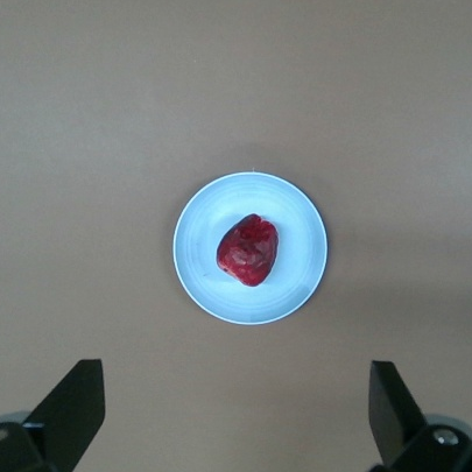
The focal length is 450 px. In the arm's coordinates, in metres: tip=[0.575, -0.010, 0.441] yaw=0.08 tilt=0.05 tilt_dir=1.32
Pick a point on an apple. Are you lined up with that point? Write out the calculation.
Apple: at (248, 251)
Going straight down, the gripper lands at: (250, 263)
Offset right in the image ~ -0.002 m
Offset up in the image ~ 0.013 m
Image right, in the arm's axes = (cos(yaw), sin(yaw)) = (cos(0.08), sin(0.08)) = (0.997, 0.080)
Image up, in the arm's axes = (-sin(yaw), cos(yaw)) = (-0.080, 0.997)
Move = offset right * image right + offset up * image up = -0.002 * (0.997, 0.080) + 0.013 * (-0.080, 0.997) = (-0.003, 0.013) m
Target = tip + move = (0.575, -0.010) + (-0.003, 0.013) = (0.572, 0.003) m
Distance to move = sqrt((-0.003)**2 + 0.013**2) = 0.013 m
Lined up (within 0.02 m)? 0.013 < 0.02, so yes
